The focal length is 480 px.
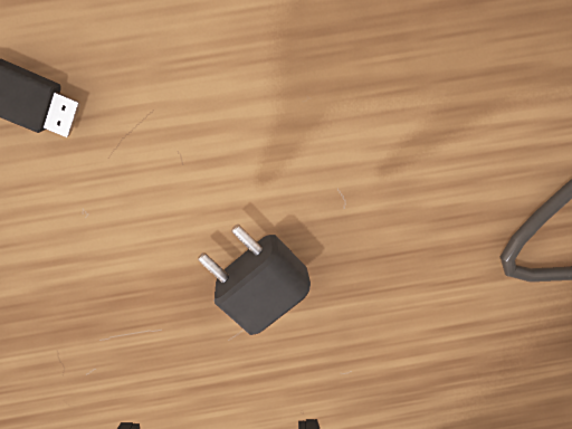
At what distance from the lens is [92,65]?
17.8 centimetres

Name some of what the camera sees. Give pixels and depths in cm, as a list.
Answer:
- charger [258,282]: 18.9 cm
- plug [35,101]: 17.2 cm

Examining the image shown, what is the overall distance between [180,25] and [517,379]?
9.44 inches

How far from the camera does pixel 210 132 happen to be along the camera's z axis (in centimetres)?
19.1

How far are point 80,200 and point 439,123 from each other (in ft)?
0.500

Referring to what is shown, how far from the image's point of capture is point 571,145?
206mm

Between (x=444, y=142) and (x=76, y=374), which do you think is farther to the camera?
(x=76, y=374)

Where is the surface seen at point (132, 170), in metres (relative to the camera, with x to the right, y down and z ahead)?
(-0.063, -0.018, 0.195)

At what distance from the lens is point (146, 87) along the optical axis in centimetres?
18.3

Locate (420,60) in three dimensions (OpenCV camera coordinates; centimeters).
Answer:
(5.3, -6.1, 18.7)

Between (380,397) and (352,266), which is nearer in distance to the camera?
(352,266)

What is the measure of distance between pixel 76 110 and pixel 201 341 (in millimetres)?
118

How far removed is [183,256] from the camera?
211 millimetres

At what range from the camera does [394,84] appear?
0.190 meters

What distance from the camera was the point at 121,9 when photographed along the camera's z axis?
172mm

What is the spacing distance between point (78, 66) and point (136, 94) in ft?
0.074

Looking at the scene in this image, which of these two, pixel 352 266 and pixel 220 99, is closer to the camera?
pixel 220 99

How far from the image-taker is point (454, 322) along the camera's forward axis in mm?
236
